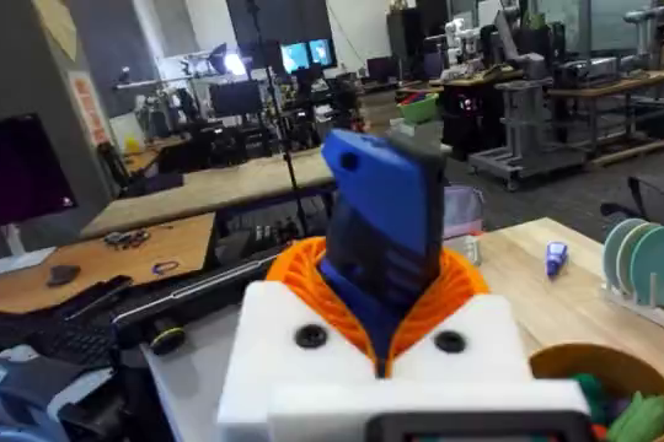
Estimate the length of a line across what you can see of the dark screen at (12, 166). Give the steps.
True size ~ 36.6 cm
Opposite edges: (1, 120), (25, 219)
Size in the image = sqrt((25 - 1)**2 + (219 - 120)**2) = 102 px
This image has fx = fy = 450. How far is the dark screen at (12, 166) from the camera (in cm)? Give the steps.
Depth = focal length * true size / size in the image = 450 * 36.6 / 102 = 161.5 cm
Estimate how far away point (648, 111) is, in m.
4.18
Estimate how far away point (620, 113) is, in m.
4.38
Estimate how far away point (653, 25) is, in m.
4.00
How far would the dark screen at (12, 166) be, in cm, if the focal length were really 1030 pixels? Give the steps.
Depth = focal length * true size / size in the image = 1030 * 36.6 / 102 = 369.6 cm
